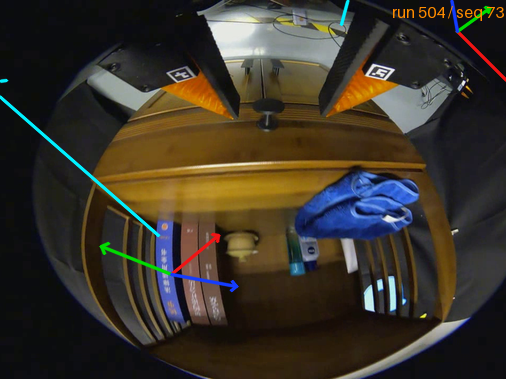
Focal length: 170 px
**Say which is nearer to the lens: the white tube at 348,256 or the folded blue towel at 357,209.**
the folded blue towel

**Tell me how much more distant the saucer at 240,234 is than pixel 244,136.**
about 0.219 meters

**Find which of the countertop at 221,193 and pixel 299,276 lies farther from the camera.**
pixel 299,276

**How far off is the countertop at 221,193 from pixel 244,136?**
about 0.088 meters

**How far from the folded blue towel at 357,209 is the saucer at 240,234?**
about 0.279 meters

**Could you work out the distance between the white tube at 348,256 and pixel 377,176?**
about 0.299 meters

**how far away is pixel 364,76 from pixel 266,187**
about 0.169 meters

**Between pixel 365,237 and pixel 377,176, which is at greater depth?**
pixel 365,237

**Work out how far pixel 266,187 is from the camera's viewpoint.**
about 0.209 meters

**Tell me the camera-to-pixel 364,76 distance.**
about 0.062 meters

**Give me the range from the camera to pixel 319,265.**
about 0.433 meters

